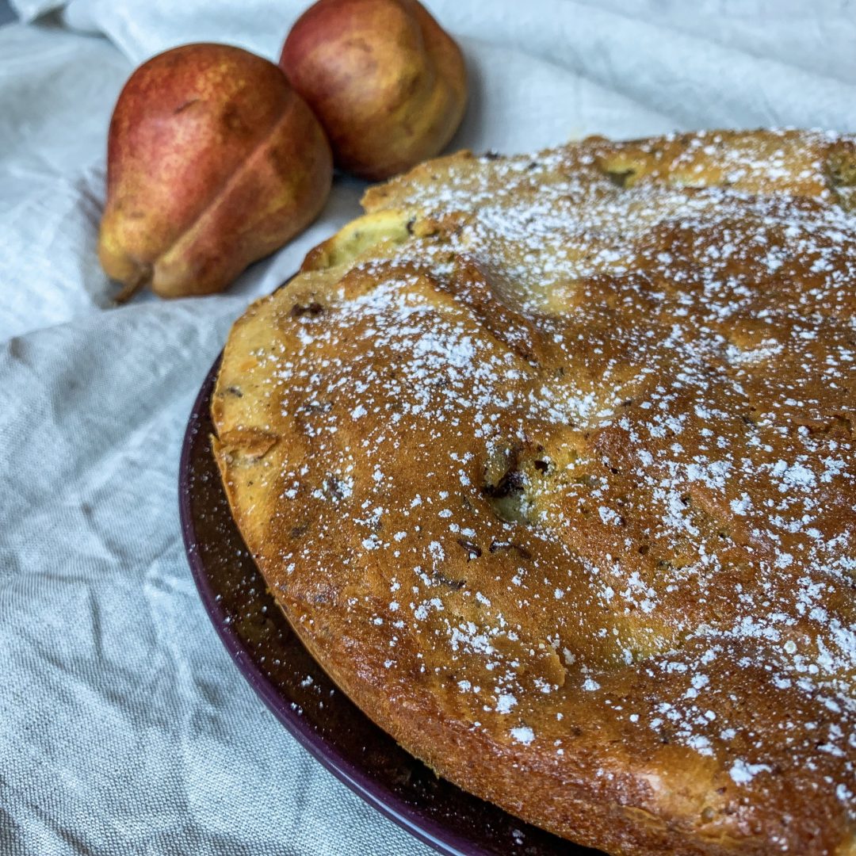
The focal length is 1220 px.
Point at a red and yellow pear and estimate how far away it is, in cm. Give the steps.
Position in the image: (208, 170)
Endpoints: (126, 296), (266, 61)
Size in the image = √((266 - 126)² + (296 - 61)²) = 274 px
Physical size ≈ 8.3 cm
Distance = focal length · physical size / size in the image = 1220 · 8.3 / 274 = 37.0 cm
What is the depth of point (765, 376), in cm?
28.2
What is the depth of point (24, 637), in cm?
29.6
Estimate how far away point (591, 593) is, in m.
0.256
